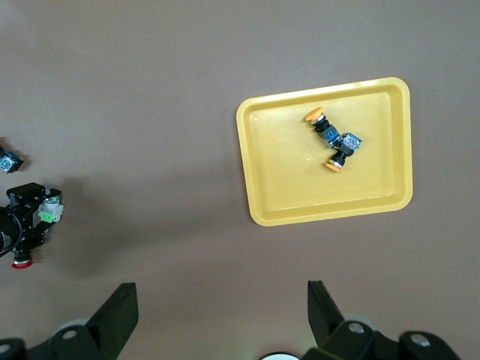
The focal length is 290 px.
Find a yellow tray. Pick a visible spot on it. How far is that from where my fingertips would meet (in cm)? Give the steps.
Where the fingertips would meet: at (222, 286), depth ≈ 16.4 cm
Yellow tray: at (292, 189), depth ≈ 62.0 cm
Ahead = object depth - fingertip depth = 62.0 - 16.4 = 45.6 cm
Right of the fingertips ≈ 12.0 cm
Down from the fingertips ≈ -4.2 cm
Total distance = sqrt(ahead^2 + right^2 + down^2) = sqrt(45.6^2 + 12.0^2 + (-4.2)^2) = 47.3 cm
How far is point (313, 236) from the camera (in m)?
0.64
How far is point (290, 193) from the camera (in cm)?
62.2
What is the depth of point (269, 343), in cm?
69.9
